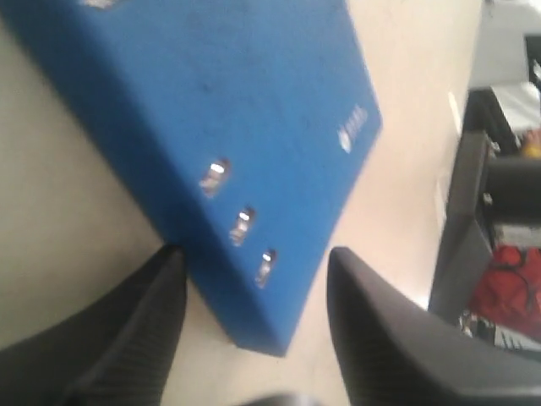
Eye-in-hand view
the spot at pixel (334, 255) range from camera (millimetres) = 117
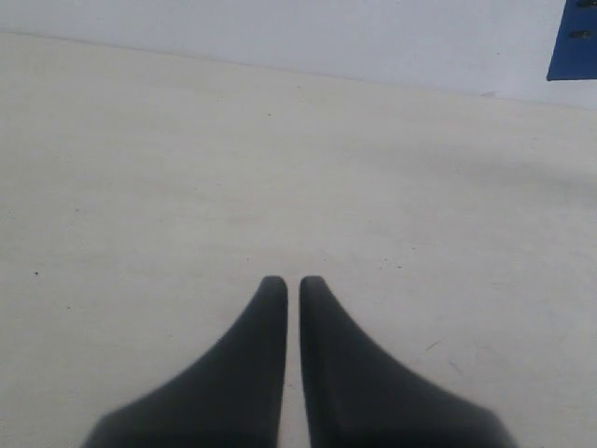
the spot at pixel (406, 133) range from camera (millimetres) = 571
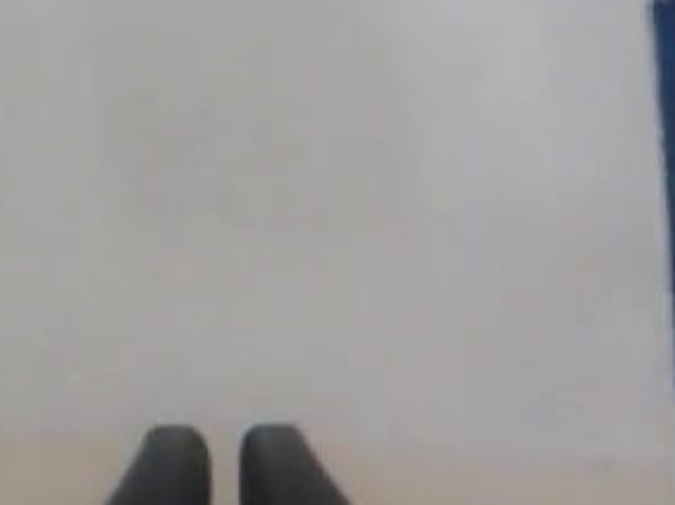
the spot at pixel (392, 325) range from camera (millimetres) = 726
